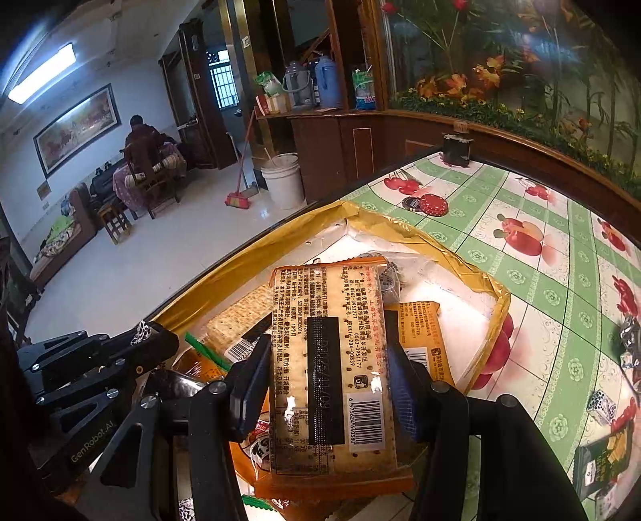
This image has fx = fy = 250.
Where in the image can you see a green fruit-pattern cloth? (521,225)
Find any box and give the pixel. (473,277)
